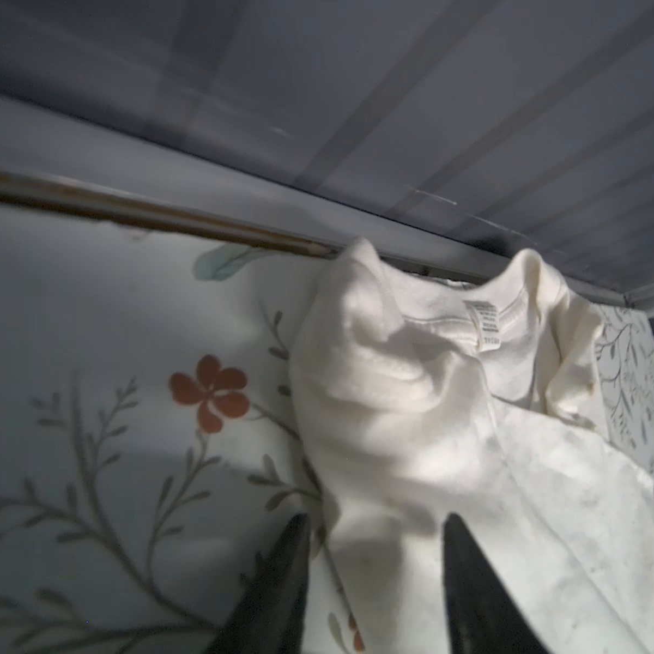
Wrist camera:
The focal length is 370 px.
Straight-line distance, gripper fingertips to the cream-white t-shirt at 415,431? 3 centimeters
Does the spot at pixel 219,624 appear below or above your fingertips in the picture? below
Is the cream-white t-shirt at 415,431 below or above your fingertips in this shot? above
